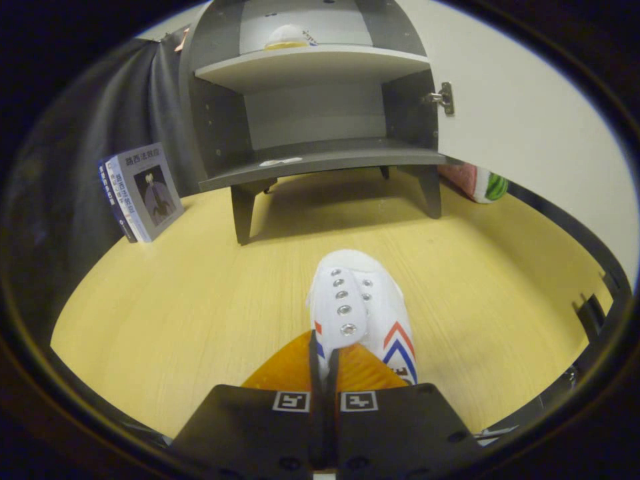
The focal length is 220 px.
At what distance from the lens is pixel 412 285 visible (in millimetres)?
228

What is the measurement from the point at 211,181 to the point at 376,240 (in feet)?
0.81

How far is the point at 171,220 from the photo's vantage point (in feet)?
1.54

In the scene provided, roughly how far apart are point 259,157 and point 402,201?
0.28 meters

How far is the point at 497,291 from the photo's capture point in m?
0.19

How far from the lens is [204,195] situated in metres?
0.61

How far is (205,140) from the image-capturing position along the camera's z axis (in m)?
0.24

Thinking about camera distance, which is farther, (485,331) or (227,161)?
(227,161)

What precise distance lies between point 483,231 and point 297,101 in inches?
19.53

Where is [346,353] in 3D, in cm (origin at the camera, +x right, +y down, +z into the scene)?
(1.5, 7.6, 11.1)

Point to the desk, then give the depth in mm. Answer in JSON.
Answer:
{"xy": [175, 320], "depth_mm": 219}

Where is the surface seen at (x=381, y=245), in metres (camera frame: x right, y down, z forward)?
(0.086, 0.008, 0.297)

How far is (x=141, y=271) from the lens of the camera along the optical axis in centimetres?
31.8

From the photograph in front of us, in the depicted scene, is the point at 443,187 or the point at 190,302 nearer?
the point at 190,302

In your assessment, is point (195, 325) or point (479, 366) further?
point (195, 325)

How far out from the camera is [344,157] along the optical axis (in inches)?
10.33

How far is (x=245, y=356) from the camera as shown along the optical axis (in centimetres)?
17.8

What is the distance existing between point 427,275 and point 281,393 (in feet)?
0.74

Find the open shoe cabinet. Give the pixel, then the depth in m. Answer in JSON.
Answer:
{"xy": [315, 101], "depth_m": 0.416}
